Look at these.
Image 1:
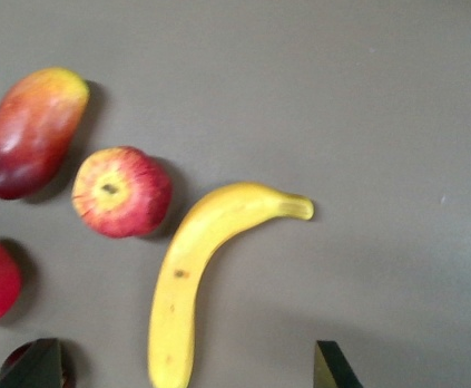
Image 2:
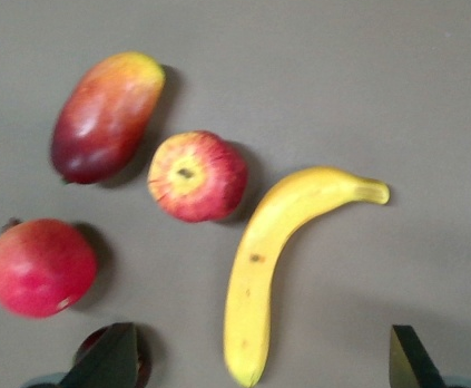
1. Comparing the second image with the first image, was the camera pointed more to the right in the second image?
No
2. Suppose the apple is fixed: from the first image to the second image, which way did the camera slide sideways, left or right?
Left
